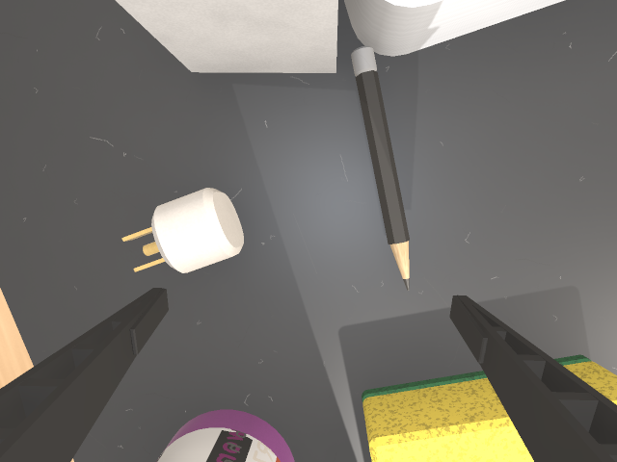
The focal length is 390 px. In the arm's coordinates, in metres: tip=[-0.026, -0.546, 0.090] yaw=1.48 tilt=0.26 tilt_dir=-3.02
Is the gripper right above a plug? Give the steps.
Plug: pixel (193, 231)
Where the gripper would land: (315, 277)
Error right in the picture ≈ -0.042 m
Error up in the picture ≈ 0.021 m
Picture right, in the arm's axes = (cos(yaw), sin(yaw)) = (cos(1.48), sin(1.48)) = (0.091, 0.996)
Picture up, in the arm's axes = (-sin(yaw), cos(yaw)) = (-0.996, 0.091)
Move = error right × picture right + error up × picture up = -0.042 × (0.091, 0.996) + 0.021 × (-0.996, 0.091) = (-0.025, -0.040) m
New position = tip + move = (-0.026, -0.546) + (-0.025, -0.040) = (-0.051, -0.586) m
Length of the move = √((-0.025)² + (-0.040)²) = 0.047 m
Lined up (within 0.02 m)? 0.047 ≥ 0.02, so no
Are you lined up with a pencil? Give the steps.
Pencil: pixel (382, 157)
Where the gripper would land: (315, 277)
Error right in the picture ≈ 0.027 m
Error up in the picture ≈ 0.052 m
Picture right, in the arm's axes = (cos(yaw), sin(yaw)) = (cos(1.48), sin(1.48)) = (0.091, 0.996)
Picture up, in the arm's axes = (-sin(yaw), cos(yaw)) = (-0.996, 0.091)
Move = error right × picture right + error up × picture up = 0.027 × (0.091, 0.996) + 0.052 × (-0.996, 0.091) = (-0.049, 0.032) m
New position = tip + move = (-0.026, -0.546) + (-0.049, 0.032) = (-0.075, -0.514) m
Length of the move = √((-0.049)² + 0.032²) = 0.059 m
Lined up (within 0.02 m)? 0.059 ≥ 0.02, so no
